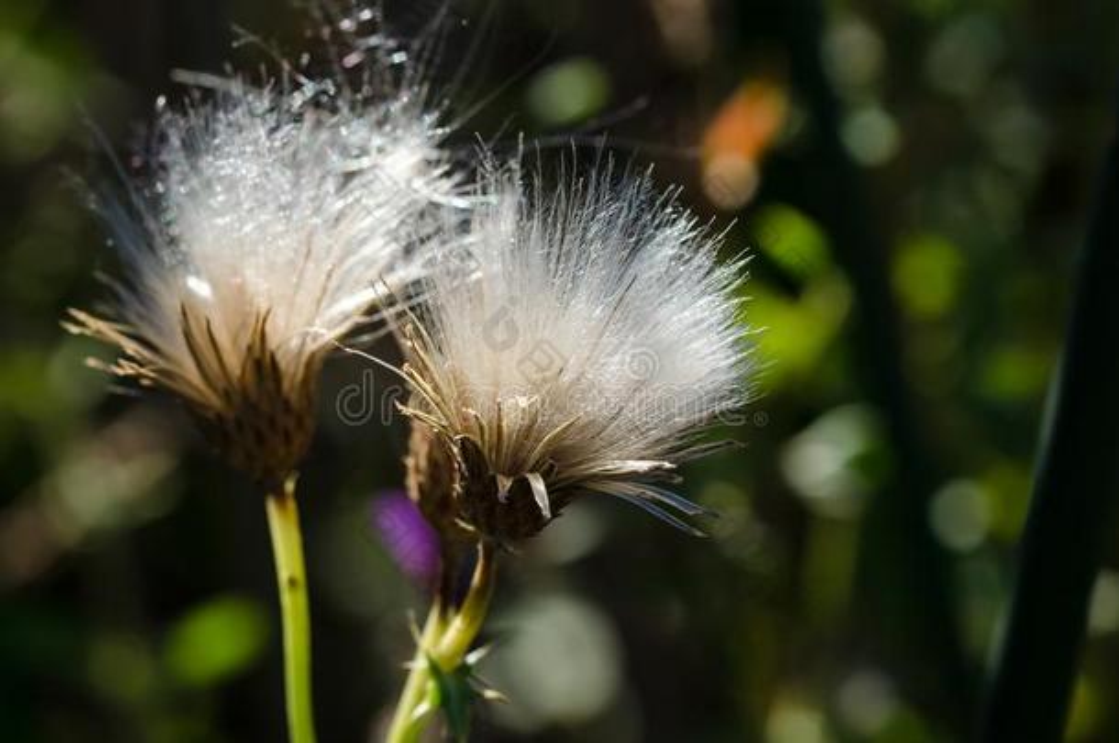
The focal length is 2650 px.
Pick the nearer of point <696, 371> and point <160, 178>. Point <696, 371>
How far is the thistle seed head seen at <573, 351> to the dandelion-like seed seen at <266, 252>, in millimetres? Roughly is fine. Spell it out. Thirty-three millimetres
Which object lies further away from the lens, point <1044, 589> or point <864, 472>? Point <864, 472>
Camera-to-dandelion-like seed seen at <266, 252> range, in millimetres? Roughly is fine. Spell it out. Two hundred nine millimetres
